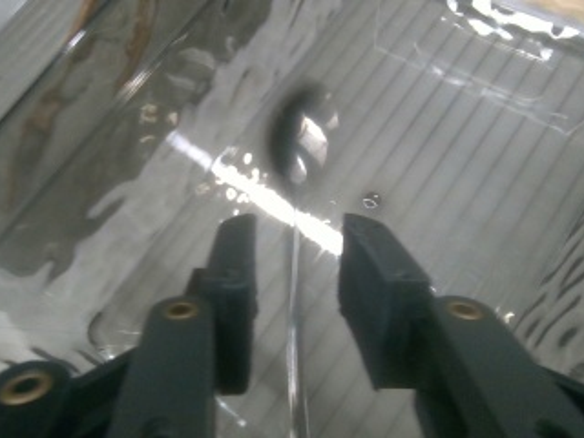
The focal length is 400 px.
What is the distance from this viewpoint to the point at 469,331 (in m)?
0.066

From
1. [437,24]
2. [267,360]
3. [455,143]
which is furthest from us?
[437,24]

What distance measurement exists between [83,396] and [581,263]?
170 millimetres

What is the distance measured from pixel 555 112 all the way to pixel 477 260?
82 millimetres

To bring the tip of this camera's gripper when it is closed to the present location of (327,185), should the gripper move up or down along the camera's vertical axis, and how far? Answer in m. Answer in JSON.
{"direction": "up", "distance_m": 0.023}

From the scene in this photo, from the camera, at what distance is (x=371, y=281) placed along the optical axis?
0.273ft

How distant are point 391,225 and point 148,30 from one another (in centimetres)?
13.2

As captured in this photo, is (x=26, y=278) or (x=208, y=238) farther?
(x=208, y=238)

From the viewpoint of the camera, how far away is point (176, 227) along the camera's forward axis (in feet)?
0.622

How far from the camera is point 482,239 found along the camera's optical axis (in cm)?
17.7

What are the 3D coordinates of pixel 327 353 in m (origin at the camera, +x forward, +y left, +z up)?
(0.167, -0.015, -0.056)

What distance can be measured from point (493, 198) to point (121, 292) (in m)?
0.175

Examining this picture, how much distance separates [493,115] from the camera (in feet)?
0.636

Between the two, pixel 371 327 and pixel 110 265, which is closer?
pixel 371 327

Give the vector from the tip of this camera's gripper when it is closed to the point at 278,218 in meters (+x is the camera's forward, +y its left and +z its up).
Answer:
(0.074, 0.007, 0.007)

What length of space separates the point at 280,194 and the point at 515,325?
0.370 feet

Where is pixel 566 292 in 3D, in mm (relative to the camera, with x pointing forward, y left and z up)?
(152, -100, -27)

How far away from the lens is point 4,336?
122mm

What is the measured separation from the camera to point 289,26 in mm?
194

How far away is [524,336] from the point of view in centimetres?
16.0

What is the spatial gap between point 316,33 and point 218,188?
3.87 inches

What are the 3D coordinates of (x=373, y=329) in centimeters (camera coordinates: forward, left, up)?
(8.3, -1.6, -2.3)

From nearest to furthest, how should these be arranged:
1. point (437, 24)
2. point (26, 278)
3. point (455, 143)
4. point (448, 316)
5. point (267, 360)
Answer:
point (448, 316) → point (26, 278) → point (267, 360) → point (455, 143) → point (437, 24)

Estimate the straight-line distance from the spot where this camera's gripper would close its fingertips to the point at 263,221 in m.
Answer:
0.075

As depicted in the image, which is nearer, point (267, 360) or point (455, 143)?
point (267, 360)

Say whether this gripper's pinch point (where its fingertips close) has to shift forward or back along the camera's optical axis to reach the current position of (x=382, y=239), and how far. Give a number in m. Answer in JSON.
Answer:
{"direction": "back", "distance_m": 0.021}

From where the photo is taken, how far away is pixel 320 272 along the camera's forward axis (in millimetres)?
178
